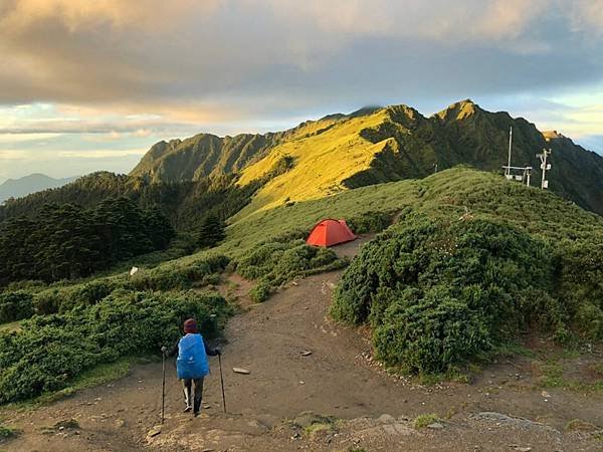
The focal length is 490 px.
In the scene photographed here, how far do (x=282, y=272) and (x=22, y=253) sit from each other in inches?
1512

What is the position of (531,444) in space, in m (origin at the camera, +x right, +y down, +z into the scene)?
(3.54, 3.37, 7.49)

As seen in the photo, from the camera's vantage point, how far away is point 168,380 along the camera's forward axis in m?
11.6

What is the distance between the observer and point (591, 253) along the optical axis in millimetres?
14883

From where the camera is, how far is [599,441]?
25.2ft

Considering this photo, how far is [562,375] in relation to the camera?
1085cm

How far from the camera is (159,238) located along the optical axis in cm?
5888

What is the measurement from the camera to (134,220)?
54.4 m

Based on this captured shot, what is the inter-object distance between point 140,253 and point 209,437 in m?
48.7

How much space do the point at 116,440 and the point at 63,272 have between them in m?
42.7

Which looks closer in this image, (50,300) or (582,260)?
(582,260)

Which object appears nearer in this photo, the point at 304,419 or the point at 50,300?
the point at 304,419

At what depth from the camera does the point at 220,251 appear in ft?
122

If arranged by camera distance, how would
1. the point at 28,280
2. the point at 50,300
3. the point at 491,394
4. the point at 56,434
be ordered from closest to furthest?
the point at 56,434
the point at 491,394
the point at 50,300
the point at 28,280

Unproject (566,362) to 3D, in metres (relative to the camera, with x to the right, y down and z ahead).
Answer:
(6.28, 3.23, 11.52)

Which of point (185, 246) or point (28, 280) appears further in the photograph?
point (185, 246)

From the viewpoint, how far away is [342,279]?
16.8 metres

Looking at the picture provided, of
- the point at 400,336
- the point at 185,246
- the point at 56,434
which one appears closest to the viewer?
the point at 56,434

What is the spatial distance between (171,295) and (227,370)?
605 cm

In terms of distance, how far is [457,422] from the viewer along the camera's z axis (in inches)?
331

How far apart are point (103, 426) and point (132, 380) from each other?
247 centimetres

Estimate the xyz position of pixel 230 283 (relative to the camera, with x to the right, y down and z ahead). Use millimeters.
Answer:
(-3481, 2839, 23859)

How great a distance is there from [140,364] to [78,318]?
360cm
